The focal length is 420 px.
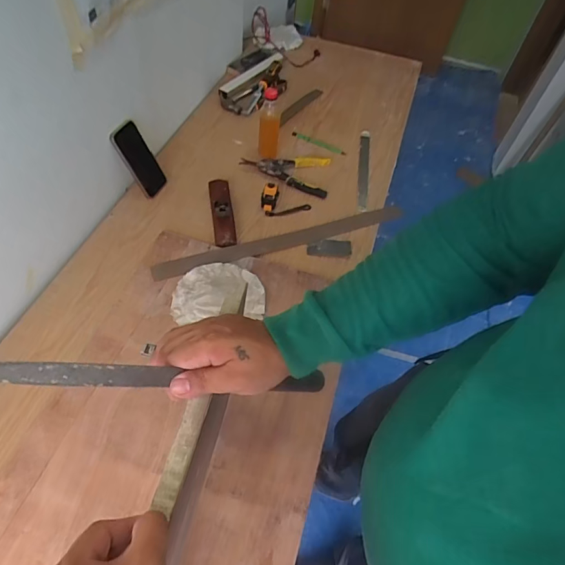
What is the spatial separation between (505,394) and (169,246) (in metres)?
0.799

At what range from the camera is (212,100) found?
4.209ft

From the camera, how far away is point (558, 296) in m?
0.232

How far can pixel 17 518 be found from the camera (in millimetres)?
596

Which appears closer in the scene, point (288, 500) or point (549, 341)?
point (549, 341)

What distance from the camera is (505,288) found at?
0.367m

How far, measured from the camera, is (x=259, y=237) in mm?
988

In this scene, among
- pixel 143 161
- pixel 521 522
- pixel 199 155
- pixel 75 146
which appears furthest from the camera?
pixel 199 155

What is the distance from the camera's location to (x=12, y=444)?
65.2 cm

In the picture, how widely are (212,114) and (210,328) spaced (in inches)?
40.45

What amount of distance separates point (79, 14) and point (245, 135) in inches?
22.13

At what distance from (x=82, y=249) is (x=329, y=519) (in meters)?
0.982

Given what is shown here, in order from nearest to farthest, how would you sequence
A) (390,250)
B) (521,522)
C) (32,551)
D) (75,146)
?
(521,522) < (390,250) < (32,551) < (75,146)

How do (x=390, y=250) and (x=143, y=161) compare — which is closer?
(x=390, y=250)

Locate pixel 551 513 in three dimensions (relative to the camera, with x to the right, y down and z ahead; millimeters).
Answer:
(130, 112, 207)

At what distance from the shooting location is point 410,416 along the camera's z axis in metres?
0.336

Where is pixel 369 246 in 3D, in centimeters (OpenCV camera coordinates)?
(20.0, -8.2, 98.7)

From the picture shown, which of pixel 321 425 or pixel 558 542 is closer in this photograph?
pixel 558 542

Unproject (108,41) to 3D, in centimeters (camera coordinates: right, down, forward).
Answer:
(-34.4, -47.6, 84.0)

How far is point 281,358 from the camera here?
15.11 inches

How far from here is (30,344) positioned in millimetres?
799

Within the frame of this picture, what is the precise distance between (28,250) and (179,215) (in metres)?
0.330

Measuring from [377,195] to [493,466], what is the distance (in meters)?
0.941
